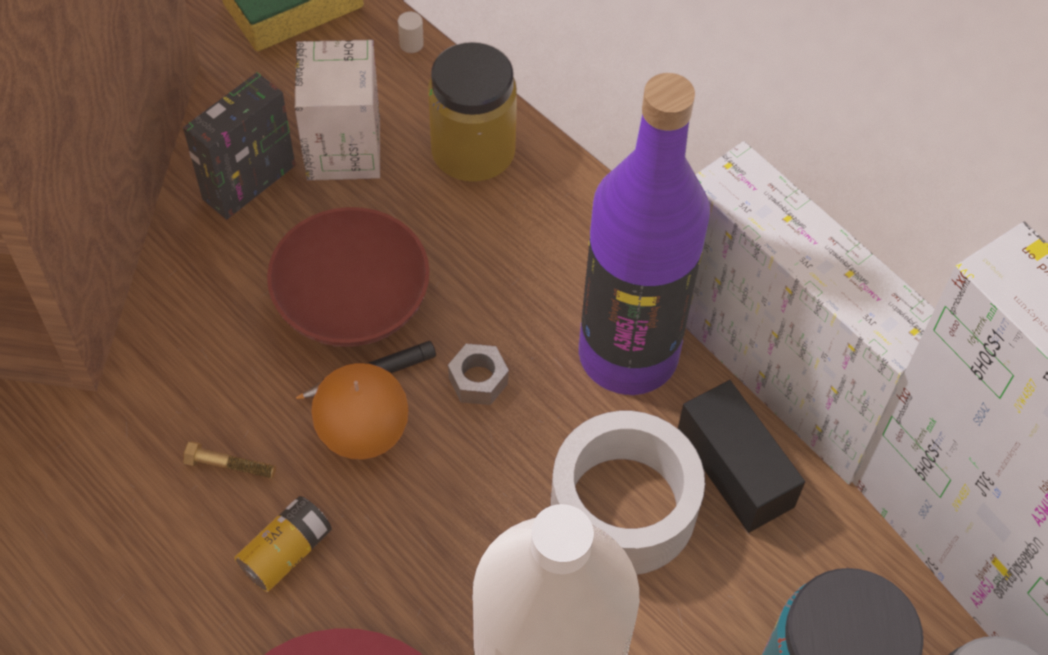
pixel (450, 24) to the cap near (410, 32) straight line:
3.0 feet
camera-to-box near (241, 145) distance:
3.8 feet
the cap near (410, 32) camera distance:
4.2 feet
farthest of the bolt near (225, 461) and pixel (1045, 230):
pixel (1045, 230)
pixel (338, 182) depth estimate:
4.0 feet
